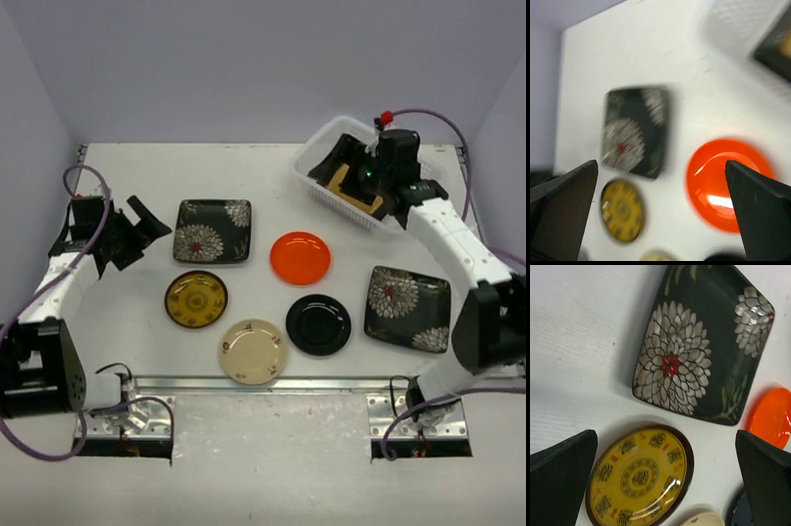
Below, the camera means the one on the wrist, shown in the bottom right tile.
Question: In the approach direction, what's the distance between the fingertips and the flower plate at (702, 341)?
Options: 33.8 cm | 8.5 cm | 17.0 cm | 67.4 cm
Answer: 17.0 cm

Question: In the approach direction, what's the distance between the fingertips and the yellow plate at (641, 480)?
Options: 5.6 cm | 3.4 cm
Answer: 3.4 cm

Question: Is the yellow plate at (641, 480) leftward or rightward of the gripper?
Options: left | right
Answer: left

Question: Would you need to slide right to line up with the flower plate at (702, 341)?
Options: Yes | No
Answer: Yes

